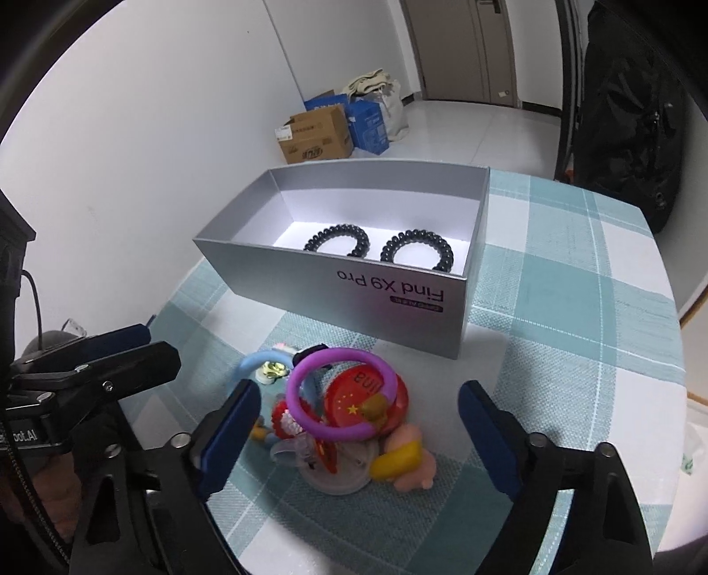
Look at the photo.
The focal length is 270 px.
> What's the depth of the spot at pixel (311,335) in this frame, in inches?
6.7 in
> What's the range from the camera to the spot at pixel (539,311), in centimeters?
13.8 cm
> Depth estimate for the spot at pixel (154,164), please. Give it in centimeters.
61.2 cm
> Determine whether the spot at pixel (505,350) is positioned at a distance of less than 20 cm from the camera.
Yes
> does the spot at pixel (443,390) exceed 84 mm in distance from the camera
Yes
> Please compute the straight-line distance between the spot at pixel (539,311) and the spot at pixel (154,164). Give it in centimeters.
103.4 cm
